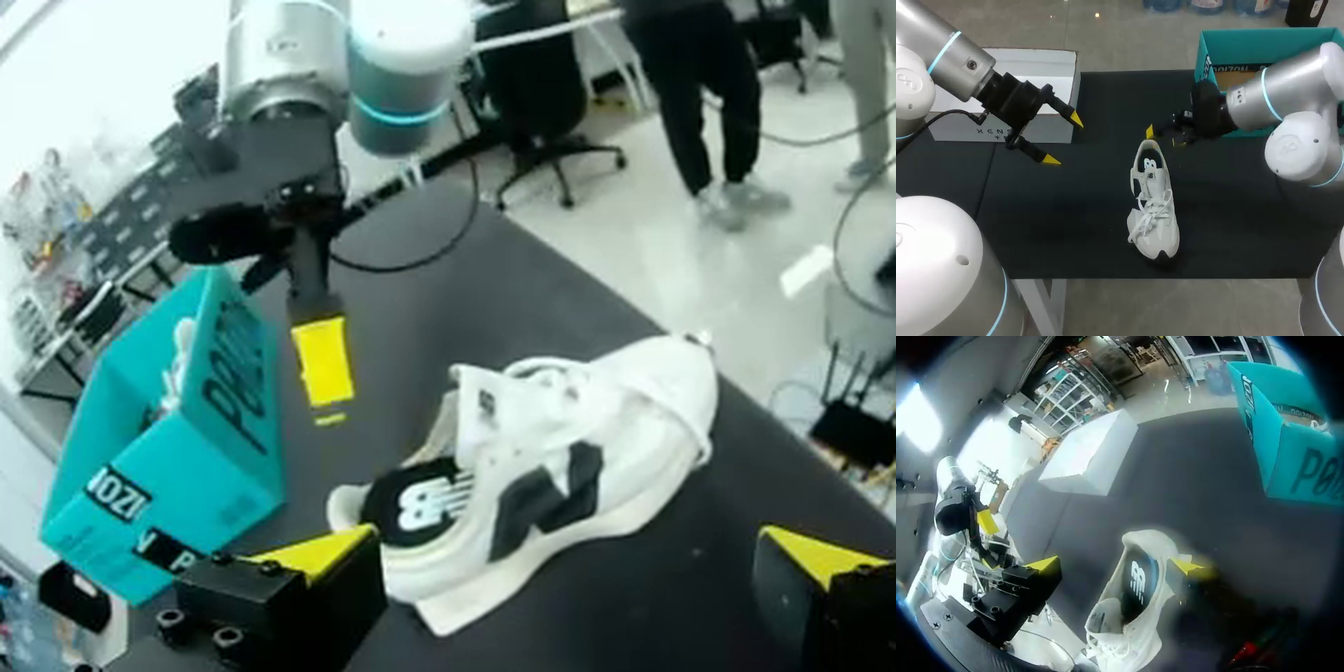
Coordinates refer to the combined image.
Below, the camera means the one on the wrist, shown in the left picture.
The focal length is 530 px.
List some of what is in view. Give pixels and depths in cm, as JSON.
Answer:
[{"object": "shoe", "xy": [521, 484], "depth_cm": 29.9}]

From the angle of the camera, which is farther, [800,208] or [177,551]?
[800,208]

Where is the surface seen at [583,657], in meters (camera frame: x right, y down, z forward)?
(0.074, 0.202, 0.276)

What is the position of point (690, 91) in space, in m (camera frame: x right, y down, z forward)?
(0.753, -0.814, 1.449)

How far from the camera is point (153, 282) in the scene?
314.6 centimetres

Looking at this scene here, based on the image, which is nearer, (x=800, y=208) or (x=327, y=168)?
(x=327, y=168)

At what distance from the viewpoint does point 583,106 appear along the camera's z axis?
83.76 inches

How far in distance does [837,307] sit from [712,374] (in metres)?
0.823

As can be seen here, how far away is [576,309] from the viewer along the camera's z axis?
0.525 meters

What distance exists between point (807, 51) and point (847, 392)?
266.3 cm

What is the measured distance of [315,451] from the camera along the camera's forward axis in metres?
0.556

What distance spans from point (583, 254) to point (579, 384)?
169.4 cm

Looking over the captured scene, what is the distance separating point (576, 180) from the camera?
242.6 centimetres

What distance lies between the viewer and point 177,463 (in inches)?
17.75

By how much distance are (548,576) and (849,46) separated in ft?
6.040

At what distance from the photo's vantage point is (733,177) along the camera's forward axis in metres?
1.745

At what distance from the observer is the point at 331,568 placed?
0.088 metres

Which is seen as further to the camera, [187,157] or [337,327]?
[187,157]
